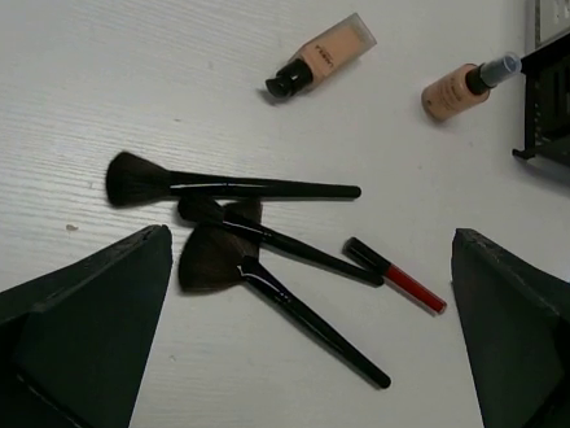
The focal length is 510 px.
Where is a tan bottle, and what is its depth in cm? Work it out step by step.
Location: (350, 39)
Edge pixels: (307, 42), (328, 75)
Apparent size = sqrt((328 - 307)^2 + (75 - 42)^2) = 39 px
True size: about 3.0 cm
Distance from the camera = focal length * true size / apparent size = 510 * 3.0 / 39 = 39.2 cm
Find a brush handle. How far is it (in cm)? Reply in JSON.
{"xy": [257, 276], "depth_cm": 35.6}
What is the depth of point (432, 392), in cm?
41.1
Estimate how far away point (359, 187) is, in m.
0.42
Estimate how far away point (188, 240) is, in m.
0.34
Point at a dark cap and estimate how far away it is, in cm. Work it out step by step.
Location: (294, 75)
Edge pixels: (271, 93), (308, 66)
Apparent size = sqrt((308 - 271)^2 + (93 - 66)^2) = 46 px
True size: about 3.5 cm
Distance from the camera = focal length * true size / apparent size = 510 * 3.5 / 46 = 38.8 cm
